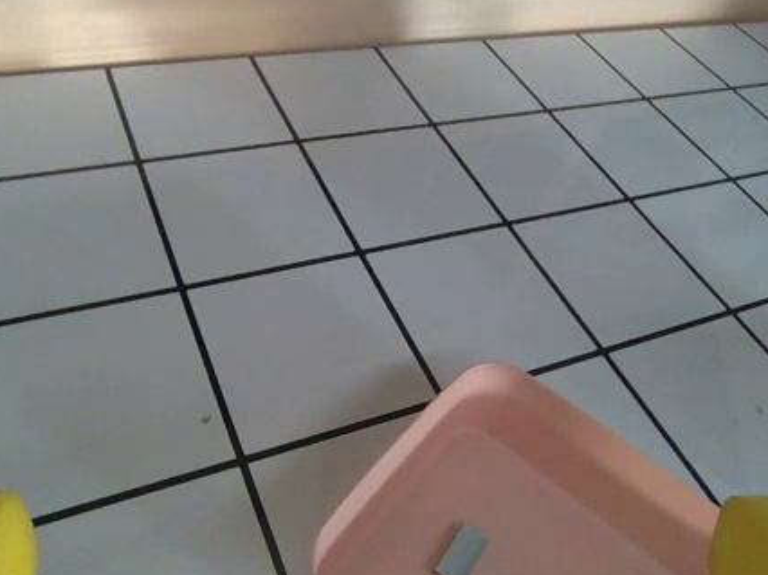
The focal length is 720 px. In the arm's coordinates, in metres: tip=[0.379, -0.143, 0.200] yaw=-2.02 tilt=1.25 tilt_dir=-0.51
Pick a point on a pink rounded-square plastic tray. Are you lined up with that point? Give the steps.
Pink rounded-square plastic tray: pixel (583, 511)
Spot straight below the gripper: below the image
Offset right in the image ≈ 0.129 m
Offset up in the image ≈ 0.105 m
Image right, in the arm's axes = (cos(yaw), sin(yaw)) = (cos(-2.02), sin(-2.02)) = (-0.434, -0.901)
Image up, in the arm's axes = (-sin(yaw), cos(yaw)) = (0.901, -0.434)
Move = offset right * image right + offset up * image up = 0.129 * (-0.434, -0.901) + 0.105 * (0.901, -0.434) = (0.039, -0.162) m
Target = tip + move = (0.379, -0.143) + (0.039, -0.162) = (0.418, -0.305) m
Distance to move = sqrt(0.039^2 + (-0.162)^2) = 0.167 m
Lined up (within 0.02 m)? 0.167 >= 0.02, so no
